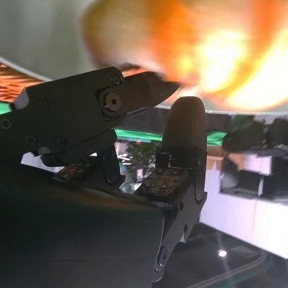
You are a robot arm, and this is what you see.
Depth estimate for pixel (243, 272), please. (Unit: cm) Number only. 319.8
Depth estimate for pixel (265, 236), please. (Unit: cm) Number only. 202.5
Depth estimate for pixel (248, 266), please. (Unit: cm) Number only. 327.7
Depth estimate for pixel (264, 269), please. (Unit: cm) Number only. 325.4
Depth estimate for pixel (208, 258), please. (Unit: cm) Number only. 367.8
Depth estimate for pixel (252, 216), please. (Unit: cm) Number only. 213.1
